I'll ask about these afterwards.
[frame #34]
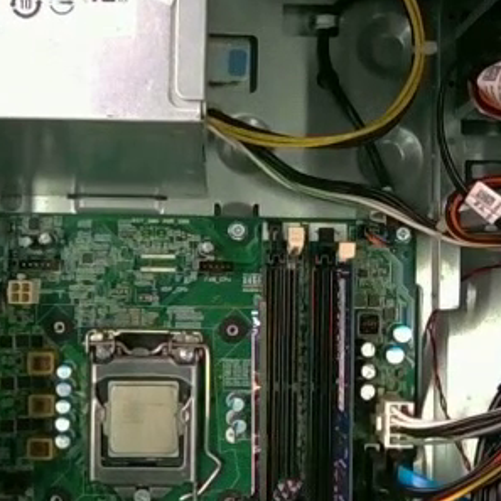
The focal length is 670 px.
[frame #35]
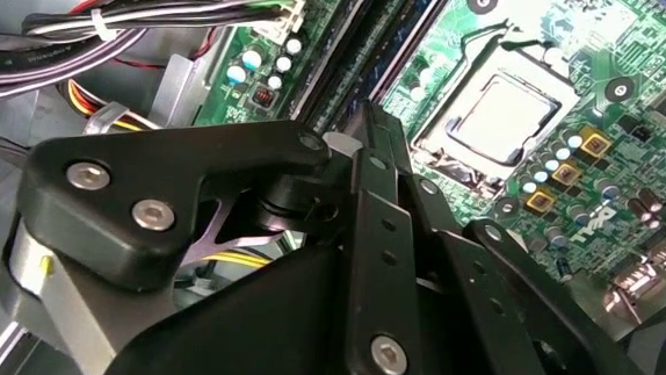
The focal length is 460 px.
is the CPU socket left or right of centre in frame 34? left
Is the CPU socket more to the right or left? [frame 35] right
